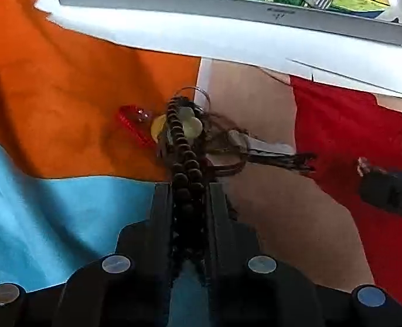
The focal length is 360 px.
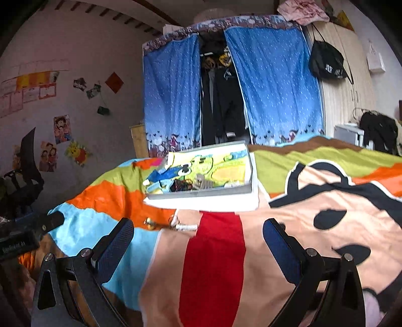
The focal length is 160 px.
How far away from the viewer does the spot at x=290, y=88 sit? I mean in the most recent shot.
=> About 35.5 inches
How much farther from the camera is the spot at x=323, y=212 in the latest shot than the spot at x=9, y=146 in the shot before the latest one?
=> 3.6 inches
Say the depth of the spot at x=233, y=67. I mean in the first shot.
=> About 11.0 inches
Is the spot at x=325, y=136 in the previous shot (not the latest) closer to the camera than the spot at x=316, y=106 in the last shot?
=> Yes
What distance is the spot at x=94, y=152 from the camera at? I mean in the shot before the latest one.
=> About 7.6 inches
